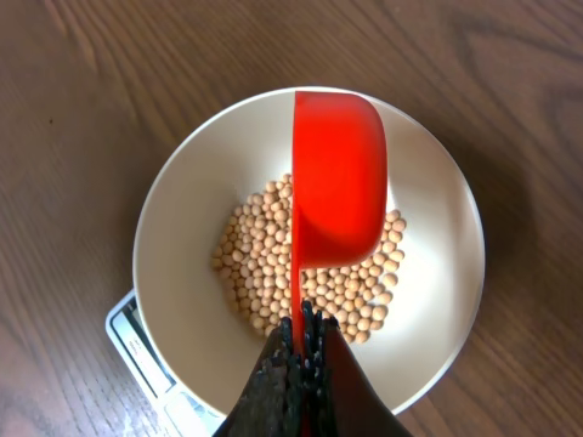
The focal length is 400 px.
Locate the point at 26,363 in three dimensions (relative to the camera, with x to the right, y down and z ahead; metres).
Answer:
(-0.209, 0.114, 0.309)

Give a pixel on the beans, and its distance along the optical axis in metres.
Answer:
(261,262), 0.242 metres

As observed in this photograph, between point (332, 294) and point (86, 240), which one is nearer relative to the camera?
point (332, 294)

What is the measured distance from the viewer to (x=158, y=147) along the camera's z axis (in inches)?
13.02

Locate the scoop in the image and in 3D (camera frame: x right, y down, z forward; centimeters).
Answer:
(337, 176), at (1.2, -1.1, 10.1)

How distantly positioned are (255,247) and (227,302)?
0.124ft

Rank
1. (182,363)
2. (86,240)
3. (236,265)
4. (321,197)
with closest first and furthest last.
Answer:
(321,197) → (182,363) → (236,265) → (86,240)

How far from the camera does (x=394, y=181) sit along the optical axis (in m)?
0.22

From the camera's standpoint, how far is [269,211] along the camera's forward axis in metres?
0.25

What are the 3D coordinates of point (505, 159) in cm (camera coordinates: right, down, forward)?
(15.3, -4.2, 27.8)

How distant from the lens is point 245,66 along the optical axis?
13.10 inches

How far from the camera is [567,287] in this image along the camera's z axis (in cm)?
25.3

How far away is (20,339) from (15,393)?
0.134 ft

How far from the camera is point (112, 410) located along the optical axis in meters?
0.29

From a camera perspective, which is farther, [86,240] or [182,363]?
[86,240]

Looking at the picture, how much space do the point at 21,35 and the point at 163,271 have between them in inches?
13.28

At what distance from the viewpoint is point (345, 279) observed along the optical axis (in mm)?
234

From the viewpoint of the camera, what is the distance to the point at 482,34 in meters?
0.30

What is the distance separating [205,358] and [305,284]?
0.07 m
